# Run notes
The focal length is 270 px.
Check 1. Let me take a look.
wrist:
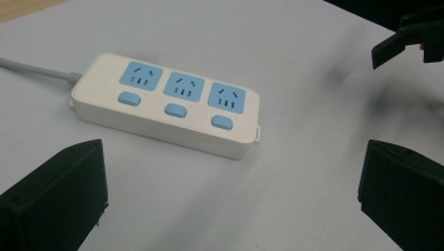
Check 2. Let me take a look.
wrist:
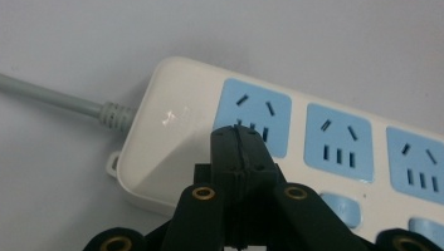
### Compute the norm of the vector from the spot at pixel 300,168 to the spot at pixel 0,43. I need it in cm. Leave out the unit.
17.5

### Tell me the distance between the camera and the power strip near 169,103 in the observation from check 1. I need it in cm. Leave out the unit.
24.0

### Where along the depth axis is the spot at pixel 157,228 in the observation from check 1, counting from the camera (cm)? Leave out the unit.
20.2

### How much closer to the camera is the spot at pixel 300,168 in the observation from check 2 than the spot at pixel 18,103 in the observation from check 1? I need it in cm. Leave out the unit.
12.3

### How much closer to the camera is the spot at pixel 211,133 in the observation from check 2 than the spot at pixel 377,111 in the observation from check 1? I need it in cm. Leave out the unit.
23.3

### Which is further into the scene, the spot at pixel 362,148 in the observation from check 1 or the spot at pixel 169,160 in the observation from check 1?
spot at pixel 362,148 in the observation from check 1

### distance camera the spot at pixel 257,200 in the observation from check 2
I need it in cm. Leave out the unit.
7.9

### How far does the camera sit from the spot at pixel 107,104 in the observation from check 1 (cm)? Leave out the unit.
22.9

